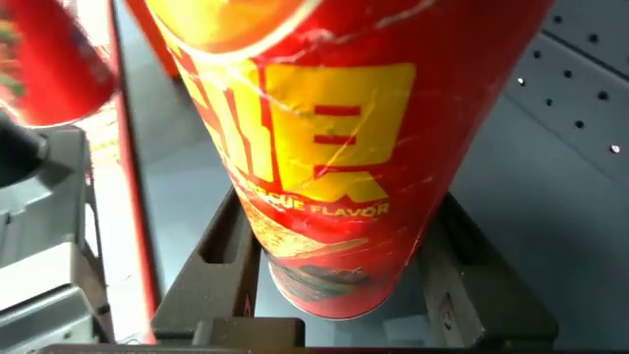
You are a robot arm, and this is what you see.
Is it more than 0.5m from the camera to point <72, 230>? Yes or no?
no
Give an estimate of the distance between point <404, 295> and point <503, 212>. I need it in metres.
0.096m
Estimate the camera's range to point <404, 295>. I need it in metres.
0.192m
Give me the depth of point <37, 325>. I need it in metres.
0.312m
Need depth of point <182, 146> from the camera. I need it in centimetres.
26.8cm
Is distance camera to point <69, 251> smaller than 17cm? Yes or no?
no
